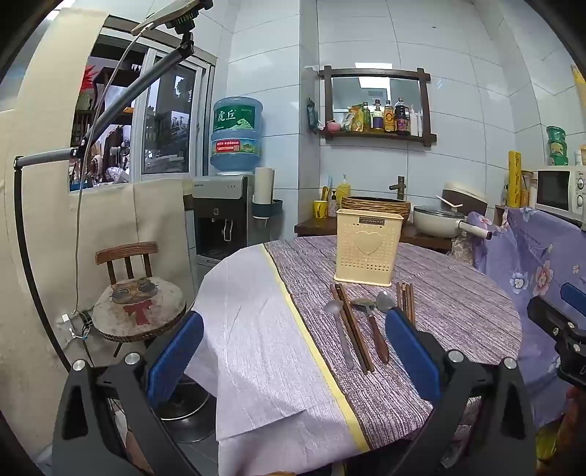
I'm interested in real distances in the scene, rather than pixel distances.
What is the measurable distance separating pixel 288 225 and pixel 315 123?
0.599 metres

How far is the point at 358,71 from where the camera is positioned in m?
1.120

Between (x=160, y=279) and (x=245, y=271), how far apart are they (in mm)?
393

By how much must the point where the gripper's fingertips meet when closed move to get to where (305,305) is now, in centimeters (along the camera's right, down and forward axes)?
(2.1, 7.1, 25.9)

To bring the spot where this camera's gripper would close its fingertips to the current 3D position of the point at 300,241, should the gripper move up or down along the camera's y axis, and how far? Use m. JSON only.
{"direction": "up", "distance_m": 0.050}

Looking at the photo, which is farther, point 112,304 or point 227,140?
point 227,140

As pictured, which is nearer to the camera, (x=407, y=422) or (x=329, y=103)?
(x=407, y=422)

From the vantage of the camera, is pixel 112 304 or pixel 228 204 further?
pixel 228 204

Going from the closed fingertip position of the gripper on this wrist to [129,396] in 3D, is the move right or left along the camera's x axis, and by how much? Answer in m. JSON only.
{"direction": "left", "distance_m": 0.051}

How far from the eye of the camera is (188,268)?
1.100 metres

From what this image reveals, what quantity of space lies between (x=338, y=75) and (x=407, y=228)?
112.7 centimetres

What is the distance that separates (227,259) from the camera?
600 mm

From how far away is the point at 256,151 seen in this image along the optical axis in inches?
40.57

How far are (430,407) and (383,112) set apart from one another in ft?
4.785

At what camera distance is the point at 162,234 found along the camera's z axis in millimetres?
916

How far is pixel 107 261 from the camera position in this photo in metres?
0.594

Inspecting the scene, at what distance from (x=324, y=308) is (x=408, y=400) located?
217mm

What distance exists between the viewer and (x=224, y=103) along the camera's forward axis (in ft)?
2.903

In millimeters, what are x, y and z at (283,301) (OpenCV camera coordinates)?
(-18, 100, 402)

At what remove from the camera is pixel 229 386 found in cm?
22.3

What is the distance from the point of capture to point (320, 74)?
122.3 centimetres

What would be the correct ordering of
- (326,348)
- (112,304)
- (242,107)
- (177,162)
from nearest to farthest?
1. (326,348)
2. (112,304)
3. (242,107)
4. (177,162)

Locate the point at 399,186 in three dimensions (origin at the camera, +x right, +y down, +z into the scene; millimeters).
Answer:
(633, -355, 1204)

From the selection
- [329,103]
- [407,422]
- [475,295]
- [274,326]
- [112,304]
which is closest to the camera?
[407,422]

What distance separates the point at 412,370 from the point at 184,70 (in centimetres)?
144.7

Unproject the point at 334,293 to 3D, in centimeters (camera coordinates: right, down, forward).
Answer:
(7.8, 9.1, 42.1)

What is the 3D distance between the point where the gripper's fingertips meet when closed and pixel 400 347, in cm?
6.6
